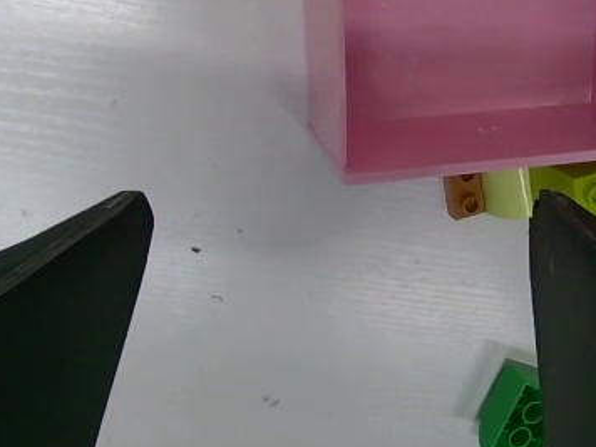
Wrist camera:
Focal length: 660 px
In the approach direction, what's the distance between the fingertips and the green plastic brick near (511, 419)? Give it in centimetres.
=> Roughly 2.3 centimetres.
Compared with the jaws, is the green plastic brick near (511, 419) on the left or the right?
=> Right, I think.
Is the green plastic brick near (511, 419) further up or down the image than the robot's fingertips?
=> In the image, the green plastic brick near (511, 419) appears further down.
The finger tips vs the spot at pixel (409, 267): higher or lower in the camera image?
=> In the camera image, the finger tips appear higher than the spot at pixel (409, 267).
